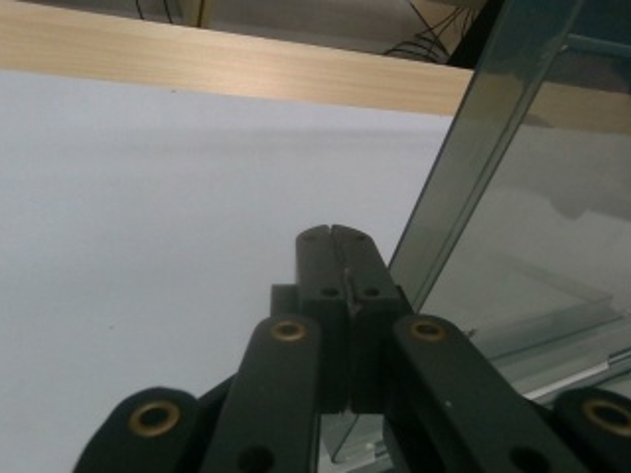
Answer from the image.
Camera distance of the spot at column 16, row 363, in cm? That's 14 cm.
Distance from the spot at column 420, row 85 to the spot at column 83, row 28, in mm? About 280 mm, straight-line.
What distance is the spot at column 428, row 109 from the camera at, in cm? The camera is 38 cm from the spot at column 428, row 109.
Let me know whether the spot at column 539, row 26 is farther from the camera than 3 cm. Yep
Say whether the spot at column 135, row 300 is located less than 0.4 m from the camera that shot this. Yep
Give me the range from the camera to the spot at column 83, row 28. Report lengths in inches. Close to 11 in.
